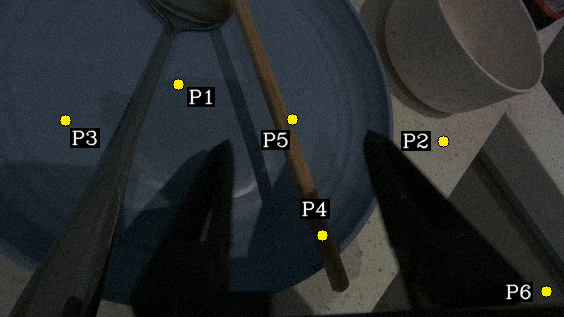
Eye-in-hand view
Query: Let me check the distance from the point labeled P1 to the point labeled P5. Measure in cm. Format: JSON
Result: {"answer_cm": 6.2}
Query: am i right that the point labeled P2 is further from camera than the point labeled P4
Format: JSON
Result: {"answer": true}
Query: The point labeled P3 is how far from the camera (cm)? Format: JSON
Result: {"answer_cm": 12.1}
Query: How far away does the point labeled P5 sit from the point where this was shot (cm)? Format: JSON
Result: {"answer_cm": 16.7}
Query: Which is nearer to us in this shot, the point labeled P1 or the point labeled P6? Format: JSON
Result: {"answer": "point labeled P1"}
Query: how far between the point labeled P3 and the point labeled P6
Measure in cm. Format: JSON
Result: {"answer_cm": 54.9}
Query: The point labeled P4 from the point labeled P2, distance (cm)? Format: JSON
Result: {"answer_cm": 15.8}
